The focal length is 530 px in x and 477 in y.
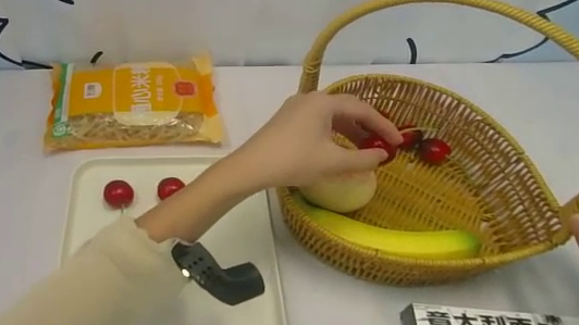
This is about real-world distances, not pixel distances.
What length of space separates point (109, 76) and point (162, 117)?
0.099 m

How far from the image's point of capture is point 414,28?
0.738 m

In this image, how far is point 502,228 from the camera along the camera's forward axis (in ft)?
2.042

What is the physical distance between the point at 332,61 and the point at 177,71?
9.18 inches

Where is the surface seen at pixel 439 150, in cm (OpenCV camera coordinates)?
(16.2, -1.8, 64.7)

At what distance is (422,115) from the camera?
2.168 feet

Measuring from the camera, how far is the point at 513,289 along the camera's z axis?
1.949 ft

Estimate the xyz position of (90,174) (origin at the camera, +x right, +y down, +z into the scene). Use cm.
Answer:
(-22.3, 1.9, 57.9)

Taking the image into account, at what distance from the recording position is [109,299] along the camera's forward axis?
1.173 ft

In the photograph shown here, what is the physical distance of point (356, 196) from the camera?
22.47 inches

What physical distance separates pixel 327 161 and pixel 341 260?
14.2 cm

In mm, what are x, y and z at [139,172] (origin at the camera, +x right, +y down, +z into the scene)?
(-167, 14, 584)

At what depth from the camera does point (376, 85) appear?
25.45 inches

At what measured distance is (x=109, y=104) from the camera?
0.606 metres

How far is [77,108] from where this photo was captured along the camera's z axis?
0.603 metres
